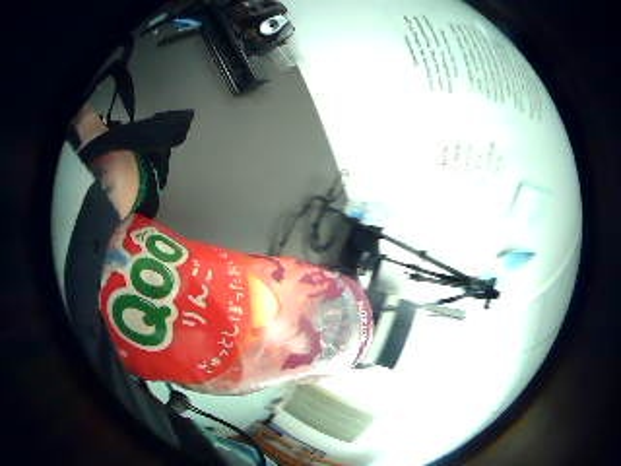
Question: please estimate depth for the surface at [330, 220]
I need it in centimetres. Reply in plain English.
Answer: Somewhere near 54.2 centimeters.

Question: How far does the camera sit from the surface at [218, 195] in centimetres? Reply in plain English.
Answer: The depth is 21.5 centimeters.

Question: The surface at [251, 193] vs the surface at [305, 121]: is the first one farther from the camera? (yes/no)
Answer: No.

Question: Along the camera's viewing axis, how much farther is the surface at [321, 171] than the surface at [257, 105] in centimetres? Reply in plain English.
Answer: That's about 20.7 centimeters.

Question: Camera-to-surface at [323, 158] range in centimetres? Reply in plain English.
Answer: Approximately 43.5 centimeters.

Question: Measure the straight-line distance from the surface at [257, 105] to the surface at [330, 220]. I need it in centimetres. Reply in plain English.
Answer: 42.3 centimeters

